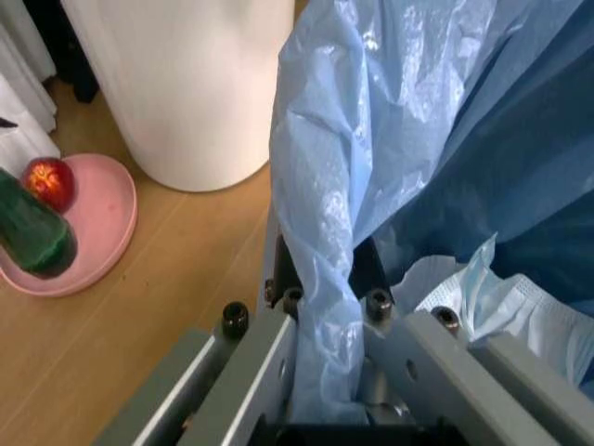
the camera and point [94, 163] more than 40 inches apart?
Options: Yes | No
No
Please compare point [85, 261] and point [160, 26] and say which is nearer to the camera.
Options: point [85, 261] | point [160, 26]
point [160, 26]
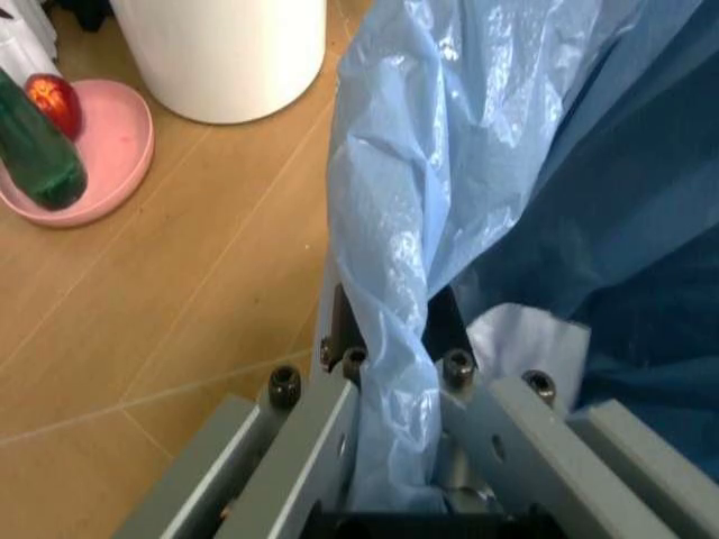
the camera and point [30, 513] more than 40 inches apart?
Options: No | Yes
No
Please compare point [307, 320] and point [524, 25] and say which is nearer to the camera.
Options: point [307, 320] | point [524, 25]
point [524, 25]
